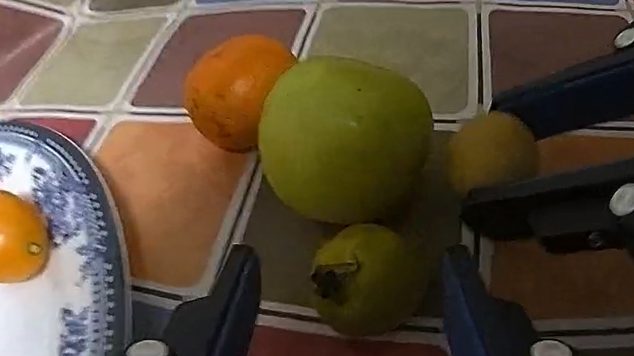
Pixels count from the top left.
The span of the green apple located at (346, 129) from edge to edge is forty-seven millimetres.
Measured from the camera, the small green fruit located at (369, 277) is one hundred fifteen millimetres away.
